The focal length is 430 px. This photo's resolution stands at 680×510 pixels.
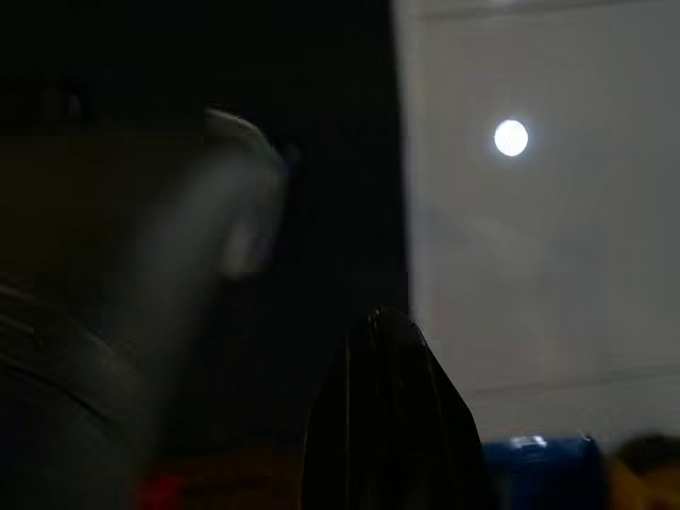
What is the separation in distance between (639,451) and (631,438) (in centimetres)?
2.8

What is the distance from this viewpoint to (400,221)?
0.592m

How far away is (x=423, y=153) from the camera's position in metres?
0.578

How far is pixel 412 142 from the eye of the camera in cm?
57.3

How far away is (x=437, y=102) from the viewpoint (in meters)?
0.564

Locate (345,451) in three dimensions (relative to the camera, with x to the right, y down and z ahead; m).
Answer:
(0.001, 0.032, 0.069)

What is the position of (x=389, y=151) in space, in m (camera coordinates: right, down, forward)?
(0.065, -0.129, 0.567)

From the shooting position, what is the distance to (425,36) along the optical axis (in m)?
0.544

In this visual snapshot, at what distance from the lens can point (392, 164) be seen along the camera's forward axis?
57.2 centimetres

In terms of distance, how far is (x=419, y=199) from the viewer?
1.935 feet

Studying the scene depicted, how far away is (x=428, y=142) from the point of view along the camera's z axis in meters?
0.575

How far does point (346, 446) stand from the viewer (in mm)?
69

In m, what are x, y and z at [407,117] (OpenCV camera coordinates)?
(0.088, -0.173, 0.566)
